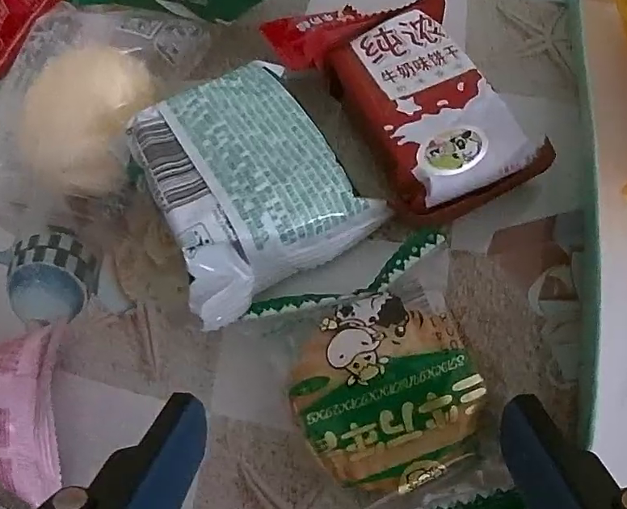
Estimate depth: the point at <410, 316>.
0.125 m

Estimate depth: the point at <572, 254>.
0.140 m

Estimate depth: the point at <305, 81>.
0.180 m

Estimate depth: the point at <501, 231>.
0.147 m

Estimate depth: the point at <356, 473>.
0.115 m

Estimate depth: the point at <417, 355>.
0.120 m

